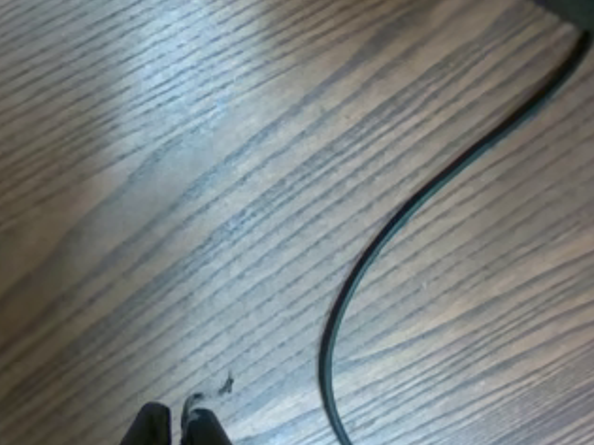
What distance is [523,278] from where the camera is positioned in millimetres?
293

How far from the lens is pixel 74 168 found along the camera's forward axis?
0.228 metres

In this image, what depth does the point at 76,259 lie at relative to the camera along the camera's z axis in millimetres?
234

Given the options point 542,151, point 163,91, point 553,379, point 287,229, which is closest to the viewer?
point 163,91

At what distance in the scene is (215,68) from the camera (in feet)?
0.779

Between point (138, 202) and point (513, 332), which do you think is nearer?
point (138, 202)

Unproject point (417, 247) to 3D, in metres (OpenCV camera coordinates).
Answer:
(0.050, 0.011, 0.275)

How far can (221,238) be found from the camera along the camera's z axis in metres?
0.250

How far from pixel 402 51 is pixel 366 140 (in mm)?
38

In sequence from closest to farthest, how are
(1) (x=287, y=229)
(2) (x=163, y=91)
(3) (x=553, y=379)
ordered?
(2) (x=163, y=91)
(1) (x=287, y=229)
(3) (x=553, y=379)

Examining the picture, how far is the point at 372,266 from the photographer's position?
27.1cm

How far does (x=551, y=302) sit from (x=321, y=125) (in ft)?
0.444

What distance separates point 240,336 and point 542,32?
0.178 metres

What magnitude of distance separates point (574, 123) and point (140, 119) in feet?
0.606

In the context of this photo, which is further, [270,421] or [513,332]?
[513,332]

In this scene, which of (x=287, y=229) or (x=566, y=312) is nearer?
(x=287, y=229)

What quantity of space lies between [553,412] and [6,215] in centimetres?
26.2

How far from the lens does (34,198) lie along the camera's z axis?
22.5cm

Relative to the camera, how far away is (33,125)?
0.724ft

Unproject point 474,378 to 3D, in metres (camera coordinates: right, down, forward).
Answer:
(0.078, 0.070, 0.295)

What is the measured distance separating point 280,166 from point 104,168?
70 mm

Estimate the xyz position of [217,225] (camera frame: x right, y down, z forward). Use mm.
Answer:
(-33, 1, 248)

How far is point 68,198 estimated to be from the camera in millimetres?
229
